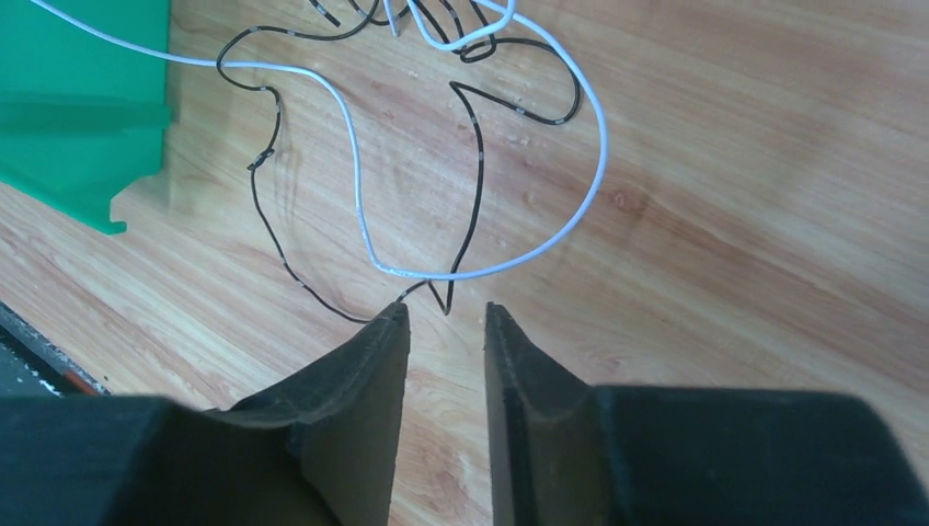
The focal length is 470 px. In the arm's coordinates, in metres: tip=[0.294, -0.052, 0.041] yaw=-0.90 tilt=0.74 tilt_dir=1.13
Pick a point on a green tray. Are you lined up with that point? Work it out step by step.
Green tray: at (85, 114)
Spot straight below the gripper: (477, 289)
Offset right in the picture ≈ -0.155 m
Offset up in the picture ≈ 0.068 m
Picture right, in the arm's axes = (cos(yaw), sin(yaw)) = (cos(-0.90), sin(-0.90)) = (0.622, -0.783)
Picture up, in the arm's axes = (-sin(yaw), cos(yaw)) = (0.783, 0.622)
Move = offset right · picture right + offset up · picture up = -0.155 · (0.622, -0.783) + 0.068 · (0.783, 0.622) = (-0.043, 0.164) m
Target = tip + move = (0.294, -0.052) + (-0.043, 0.164) = (0.251, 0.112) m
Distance to move = √((-0.043)² + 0.164²) = 0.170 m
Lined up (within 0.02 m)? 0.170 ≥ 0.02, so no
